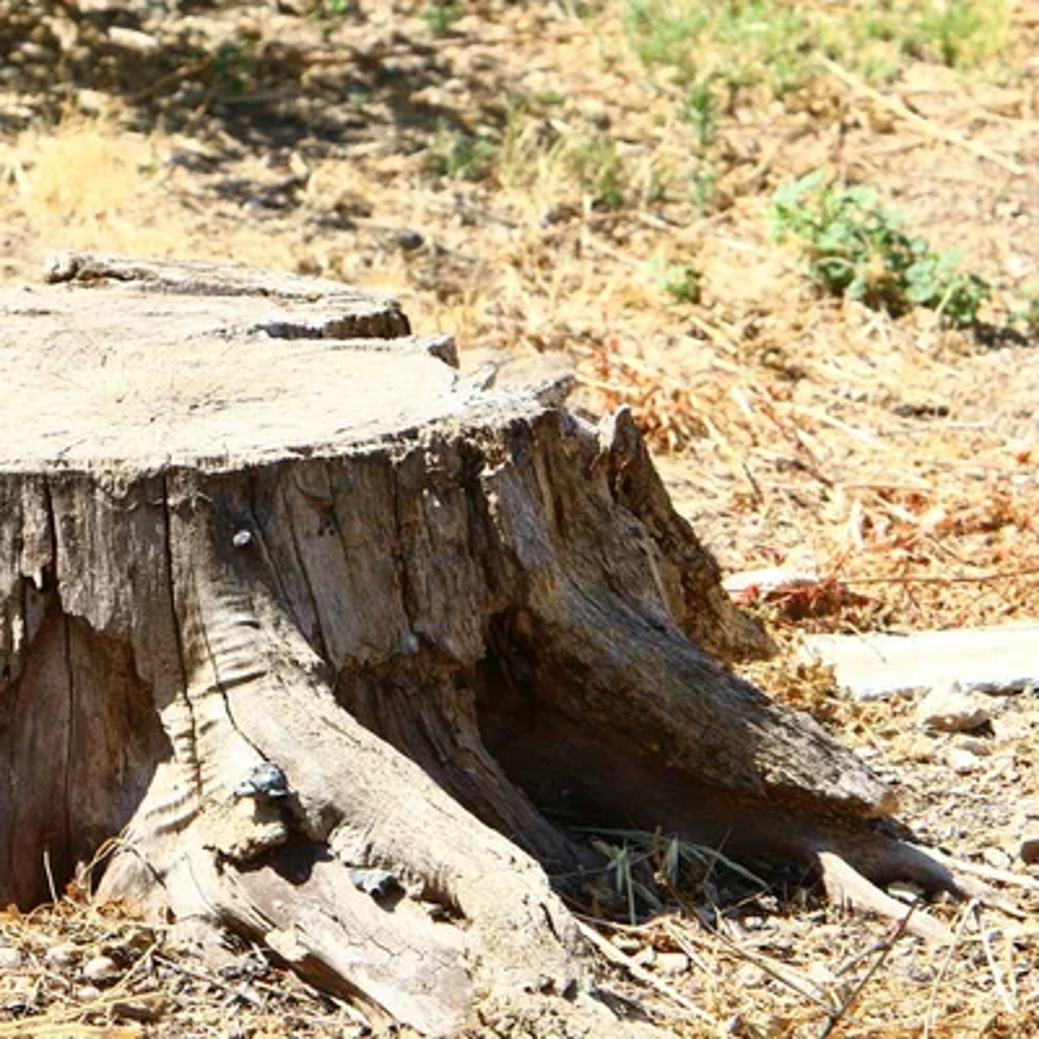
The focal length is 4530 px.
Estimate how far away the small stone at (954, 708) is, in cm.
825.8
